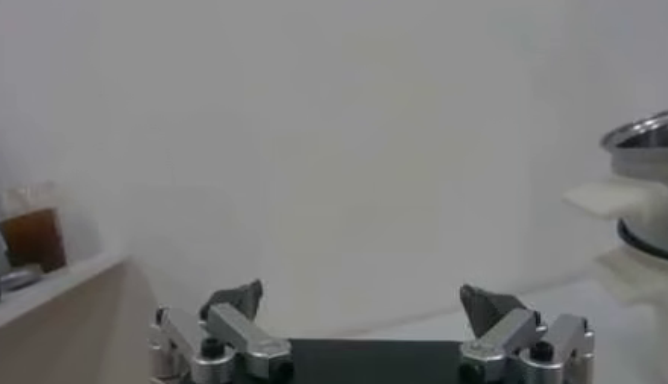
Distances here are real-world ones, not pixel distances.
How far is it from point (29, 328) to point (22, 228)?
18.2 cm

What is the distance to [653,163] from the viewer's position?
30.6 cm

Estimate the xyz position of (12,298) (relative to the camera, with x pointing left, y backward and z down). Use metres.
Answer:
(0.365, -0.574, 0.120)

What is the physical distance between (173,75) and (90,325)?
0.402 meters

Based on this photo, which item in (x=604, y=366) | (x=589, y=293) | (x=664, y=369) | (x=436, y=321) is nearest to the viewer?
(x=664, y=369)

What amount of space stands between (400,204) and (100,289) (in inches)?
18.29

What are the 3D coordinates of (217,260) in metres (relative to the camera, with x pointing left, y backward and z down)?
(0.168, -0.732, 0.098)

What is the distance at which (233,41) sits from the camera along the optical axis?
2.235ft

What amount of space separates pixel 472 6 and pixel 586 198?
1.275 feet

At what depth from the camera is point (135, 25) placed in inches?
27.32

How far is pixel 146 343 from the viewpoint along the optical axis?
770 mm

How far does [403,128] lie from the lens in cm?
67.2

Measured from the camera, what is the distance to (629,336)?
499mm

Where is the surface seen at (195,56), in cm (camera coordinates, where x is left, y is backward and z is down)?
(19.2, -69.1, -18.7)

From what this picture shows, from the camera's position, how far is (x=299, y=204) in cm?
70.4

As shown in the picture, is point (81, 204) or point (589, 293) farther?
point (81, 204)

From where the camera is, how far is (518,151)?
2.167ft

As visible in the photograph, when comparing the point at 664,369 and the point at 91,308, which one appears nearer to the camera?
the point at 664,369

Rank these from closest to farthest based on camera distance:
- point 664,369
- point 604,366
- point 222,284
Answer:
point 664,369 → point 604,366 → point 222,284

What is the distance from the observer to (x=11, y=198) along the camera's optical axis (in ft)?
2.307

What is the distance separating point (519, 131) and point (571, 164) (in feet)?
0.267

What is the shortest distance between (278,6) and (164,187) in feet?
0.988

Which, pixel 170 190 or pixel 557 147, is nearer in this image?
pixel 557 147
